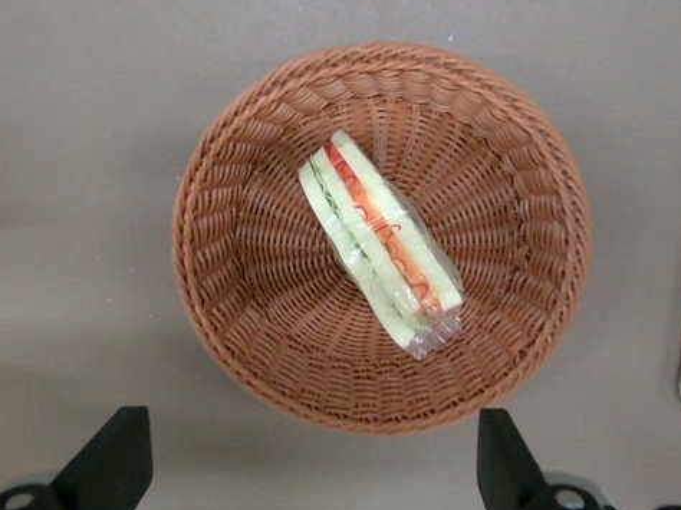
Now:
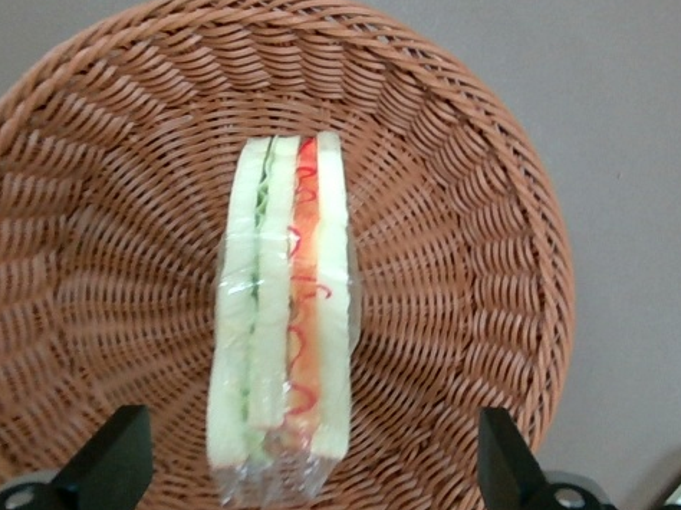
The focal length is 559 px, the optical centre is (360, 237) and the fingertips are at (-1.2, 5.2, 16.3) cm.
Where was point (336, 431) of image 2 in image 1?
[449, 292]
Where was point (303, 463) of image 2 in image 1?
[443, 317]
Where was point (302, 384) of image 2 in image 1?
[416, 282]
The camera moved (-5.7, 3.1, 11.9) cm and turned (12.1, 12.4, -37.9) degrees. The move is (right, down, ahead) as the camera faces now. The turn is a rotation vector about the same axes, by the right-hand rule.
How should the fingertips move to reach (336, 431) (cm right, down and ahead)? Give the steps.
In image 1: (449, 292)
Lens distortion: small
Without the rotation = (449, 292) rotated by (-12.1, -12.4, 37.9) degrees = (243, 413)
Parallax in x = 243 - 336 = -93 px
Pixels from centre = 243 - 360 = -117 px
Depth = (focal length × move right - pixels from centre × move ahead) / parallax = (559 × (-5.7) - (-117) × 11.9) / (-93) = (-3186.3 - (-1392.3)) / (-93) = -1794 / (-93) = 19.3 cm
Right of the camera = (x - centre x) × depth / focal length = (336 - 360) × 19.3 / 559 = -0.8 cm
Down from the camera = (y - centre y) × depth / focal length = (431 - 237) × 19.3 / 559 = 6.7 cm
From the fingertips = (right, down, depth) - fingertips = (-0.8, 6.7, 19.3) - (-1.2, 5.2, 16.3) = (0.4, 1.5, 3.0) cm
Between the fingers? no
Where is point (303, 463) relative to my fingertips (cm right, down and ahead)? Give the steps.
In image 1: (443, 317)
Lens distortion: small
Without the rotation = (443, 317) rotated by (-12.1, -12.4, 37.9) degrees = (221, 432)
Parallax in x = 221 - 303 = -82 px
Pixels from centre = 221 - 360 = -139 px
Depth = (focal length × move right - pixels from centre × move ahead) / parallax = (559 × (-5.7) - (-139) × 11.9) / (-82) = (-3186.3 - (-1654.1)) / (-82) = -1532.2 / (-82) = 18.7 cm
Right of the camera = (x - centre x) × depth / focal length = (303 - 360) × 18.7 / 559 = -1.9 cm
Down from the camera = (y - centre y) × depth / focal length = (463 - 237) × 18.7 / 559 = 7.6 cm
From the fingertips = (right, down, depth) - fingertips = (-1.9, 7.6, 18.7) - (-1.2, 5.2, 16.3) = (-0.7, 2.4, 2.4) cm
Between the fingers? no
